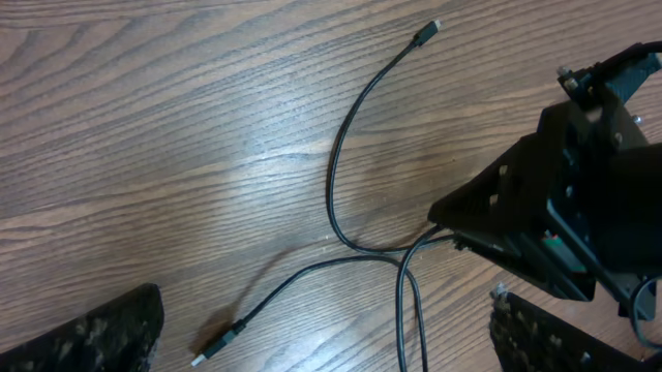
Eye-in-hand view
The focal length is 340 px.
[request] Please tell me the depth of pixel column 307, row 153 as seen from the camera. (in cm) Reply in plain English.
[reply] Pixel column 307, row 153 lies at roughly 29.3 cm from the camera.
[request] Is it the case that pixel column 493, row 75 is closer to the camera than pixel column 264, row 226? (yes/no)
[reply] No
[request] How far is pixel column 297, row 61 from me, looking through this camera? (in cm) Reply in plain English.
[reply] In this image, the depth of pixel column 297, row 61 is roughly 28.8 cm.
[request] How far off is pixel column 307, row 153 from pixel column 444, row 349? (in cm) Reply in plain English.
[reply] The actual distance between pixel column 444, row 349 and pixel column 307, row 153 is close to 24.1 cm.
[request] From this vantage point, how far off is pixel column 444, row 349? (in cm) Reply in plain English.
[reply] The camera sees pixel column 444, row 349 at a depth of 33.9 cm.
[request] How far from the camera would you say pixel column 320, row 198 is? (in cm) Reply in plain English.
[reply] The distance between the camera and pixel column 320, row 198 comes out to 29.7 cm.
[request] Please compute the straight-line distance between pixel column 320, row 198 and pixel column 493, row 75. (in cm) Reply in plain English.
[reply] The actual distance between pixel column 320, row 198 and pixel column 493, row 75 is close to 22.5 cm.
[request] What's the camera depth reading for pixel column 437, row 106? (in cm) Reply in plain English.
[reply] The distance between the camera and pixel column 437, row 106 comes out to 32.9 cm.
